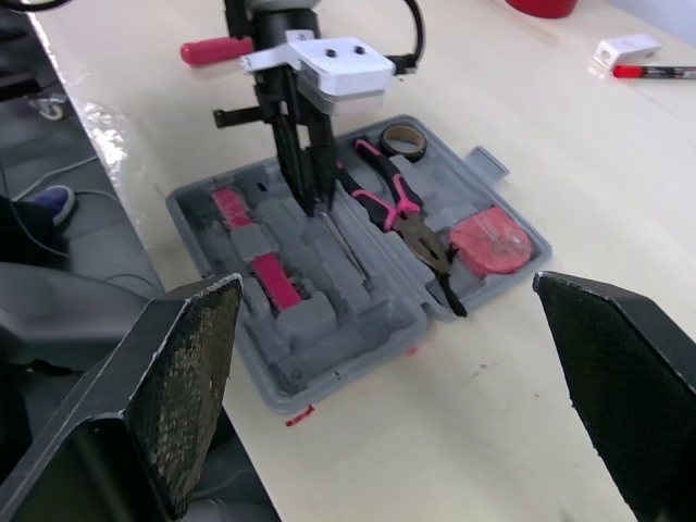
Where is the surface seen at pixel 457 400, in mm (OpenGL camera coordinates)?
(69, -88, -271)

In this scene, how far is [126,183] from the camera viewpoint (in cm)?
36.0

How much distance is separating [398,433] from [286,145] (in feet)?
0.67

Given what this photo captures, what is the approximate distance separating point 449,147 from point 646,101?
0.30 m

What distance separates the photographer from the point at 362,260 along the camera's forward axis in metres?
0.31

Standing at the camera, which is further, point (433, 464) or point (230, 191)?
point (230, 191)

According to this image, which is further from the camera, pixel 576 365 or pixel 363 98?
pixel 363 98

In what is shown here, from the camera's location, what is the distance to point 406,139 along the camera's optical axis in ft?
1.32

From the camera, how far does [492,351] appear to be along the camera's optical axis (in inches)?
11.52

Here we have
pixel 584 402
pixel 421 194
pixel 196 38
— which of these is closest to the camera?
pixel 584 402

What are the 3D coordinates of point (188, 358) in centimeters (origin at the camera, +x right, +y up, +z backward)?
(-2.7, -1.6, -7.0)

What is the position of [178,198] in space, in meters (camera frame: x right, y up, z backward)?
(-0.131, 0.051, -0.322)

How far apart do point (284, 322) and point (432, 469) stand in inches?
4.94

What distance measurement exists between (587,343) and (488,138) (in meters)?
0.39

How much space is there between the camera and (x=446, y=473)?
0.24 meters

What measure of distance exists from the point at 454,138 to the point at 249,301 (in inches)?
10.67

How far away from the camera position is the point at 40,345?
1.220ft

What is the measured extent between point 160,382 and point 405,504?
216 mm

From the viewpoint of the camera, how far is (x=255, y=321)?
273mm

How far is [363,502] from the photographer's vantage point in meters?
0.23

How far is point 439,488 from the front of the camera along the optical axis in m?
0.24

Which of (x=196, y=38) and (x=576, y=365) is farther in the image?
(x=196, y=38)

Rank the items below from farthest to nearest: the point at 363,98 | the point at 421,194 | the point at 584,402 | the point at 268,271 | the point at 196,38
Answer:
the point at 196,38 → the point at 421,194 → the point at 268,271 → the point at 363,98 → the point at 584,402
